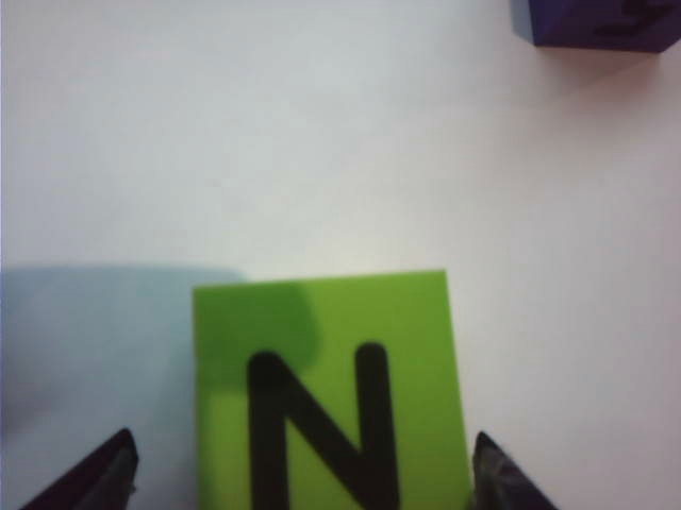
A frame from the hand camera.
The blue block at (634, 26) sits 16.3 cm from the gripper's fingertips.
